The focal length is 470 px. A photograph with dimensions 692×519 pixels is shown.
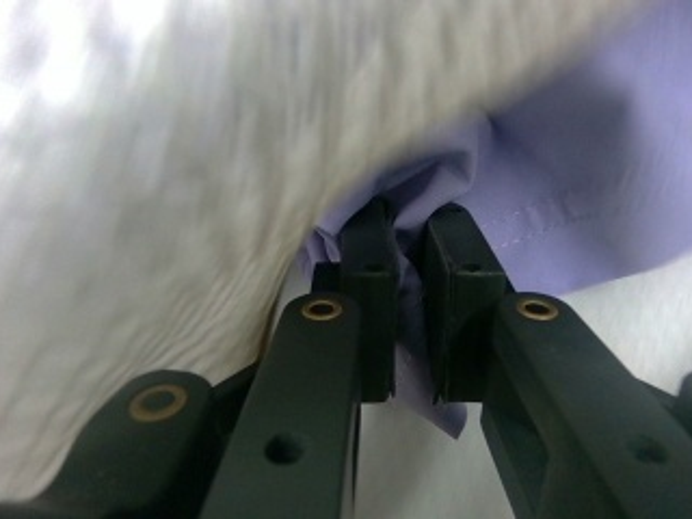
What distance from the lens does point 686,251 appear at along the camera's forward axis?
0.11 metres

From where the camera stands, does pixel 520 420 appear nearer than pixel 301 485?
No

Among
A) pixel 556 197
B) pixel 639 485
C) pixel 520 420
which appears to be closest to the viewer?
pixel 639 485

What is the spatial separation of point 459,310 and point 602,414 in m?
0.03

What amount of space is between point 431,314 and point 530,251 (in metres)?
0.04

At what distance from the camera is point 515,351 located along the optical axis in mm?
66

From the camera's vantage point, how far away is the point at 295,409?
56 millimetres

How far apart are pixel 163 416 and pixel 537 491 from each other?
2.01 inches

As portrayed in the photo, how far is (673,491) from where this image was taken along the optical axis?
43 mm

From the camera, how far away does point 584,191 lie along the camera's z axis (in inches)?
4.25

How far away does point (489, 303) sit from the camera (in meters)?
0.08

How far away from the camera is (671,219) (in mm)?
105

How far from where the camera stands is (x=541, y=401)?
2.26 inches

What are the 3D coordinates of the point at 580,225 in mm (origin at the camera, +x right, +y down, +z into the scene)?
(56, -8, 109)

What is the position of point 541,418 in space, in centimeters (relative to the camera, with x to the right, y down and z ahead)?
(2.5, 2.0, 5.7)

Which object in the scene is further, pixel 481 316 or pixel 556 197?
pixel 556 197
